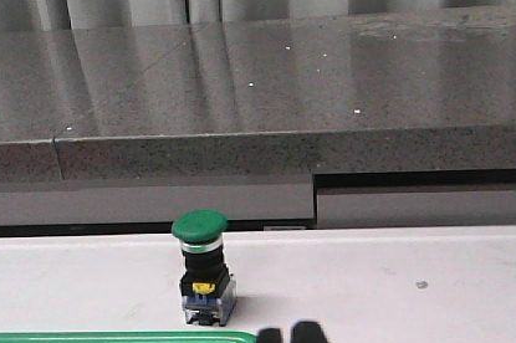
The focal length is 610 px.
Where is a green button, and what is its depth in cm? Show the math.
Pixel: (203, 225)
Edges: (172, 226), (225, 226)
Apparent size = 225 - 172 = 53 px
Physical size: about 3.7 cm
Depth = focal length * physical size / apparent size = 610 * 3.7 / 53 = 42.6 cm
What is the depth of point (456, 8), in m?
0.993
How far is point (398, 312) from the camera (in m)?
0.439
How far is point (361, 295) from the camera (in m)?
0.463
